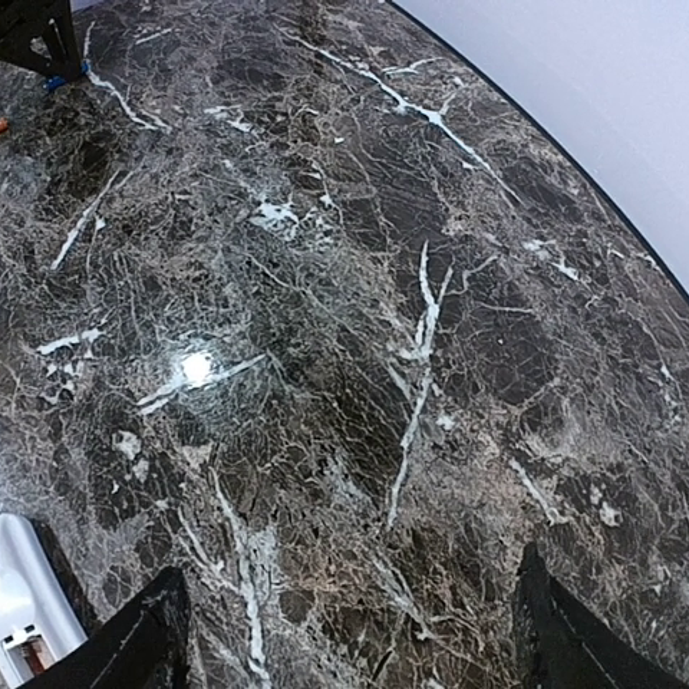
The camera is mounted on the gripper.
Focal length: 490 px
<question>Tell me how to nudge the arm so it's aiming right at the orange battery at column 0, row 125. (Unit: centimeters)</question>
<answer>left: 28.3 cm, up: 11.8 cm</answer>
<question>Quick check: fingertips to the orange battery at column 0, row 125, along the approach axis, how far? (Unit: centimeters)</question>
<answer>28.4 cm</answer>
